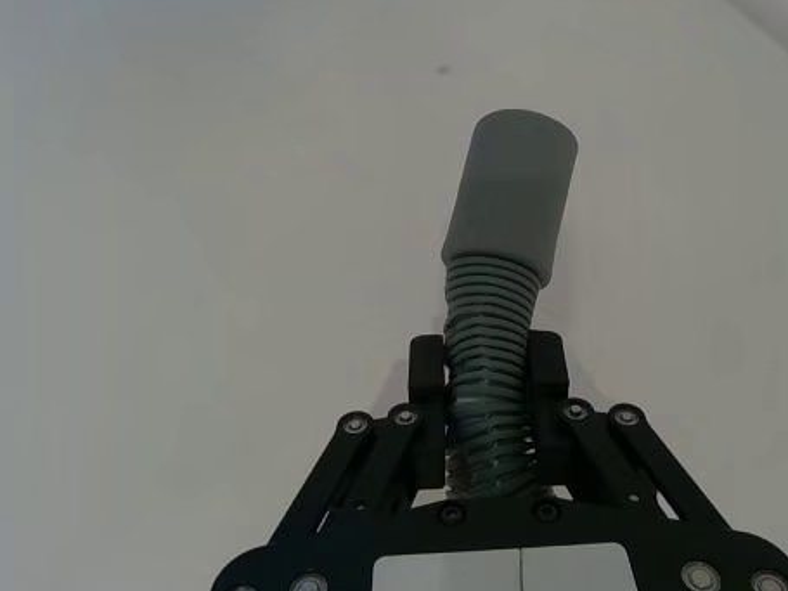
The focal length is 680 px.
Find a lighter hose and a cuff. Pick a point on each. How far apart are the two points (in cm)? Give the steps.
Lighter hose: at (487, 312), depth ≈ 16.2 cm
Cuff: at (508, 198), depth ≈ 16.9 cm
Offset across the image ≈ 2.9 cm
Depth offset = 16.9 - 16.2 = 0.7 cm
Distance = √(offset across the image² + depth offset²) = √(2.9² + 0.7²) = 3.0 cm
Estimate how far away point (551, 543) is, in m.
0.113
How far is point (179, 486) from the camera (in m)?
0.217
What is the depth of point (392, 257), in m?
0.268
